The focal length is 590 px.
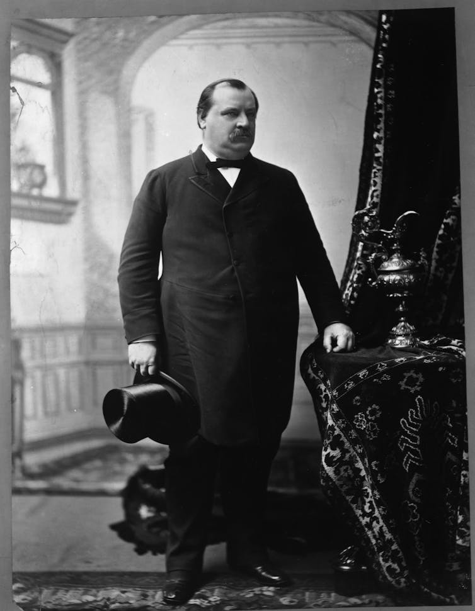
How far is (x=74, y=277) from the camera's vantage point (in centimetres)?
187

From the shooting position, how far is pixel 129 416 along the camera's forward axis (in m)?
1.80

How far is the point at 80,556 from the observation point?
184 cm

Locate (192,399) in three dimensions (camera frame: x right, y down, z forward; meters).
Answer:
(-0.14, 0.29, 1.82)

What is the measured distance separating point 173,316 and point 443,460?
906 millimetres

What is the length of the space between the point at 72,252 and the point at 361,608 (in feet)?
4.58

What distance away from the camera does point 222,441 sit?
71.4 inches

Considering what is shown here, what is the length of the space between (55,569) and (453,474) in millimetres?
1243

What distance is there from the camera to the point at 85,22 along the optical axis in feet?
6.26

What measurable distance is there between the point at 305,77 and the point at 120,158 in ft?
2.09

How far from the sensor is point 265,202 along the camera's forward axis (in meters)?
1.86

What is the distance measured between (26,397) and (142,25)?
48.8 inches

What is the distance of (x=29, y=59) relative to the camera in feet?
6.23

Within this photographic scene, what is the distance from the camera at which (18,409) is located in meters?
1.87

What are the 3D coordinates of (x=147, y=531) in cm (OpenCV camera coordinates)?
(-28, 71, 186)

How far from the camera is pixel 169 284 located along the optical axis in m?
1.85

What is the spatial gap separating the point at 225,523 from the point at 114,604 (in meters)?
0.41

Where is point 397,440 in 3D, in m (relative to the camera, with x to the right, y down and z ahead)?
(0.45, 0.38, 1.68)
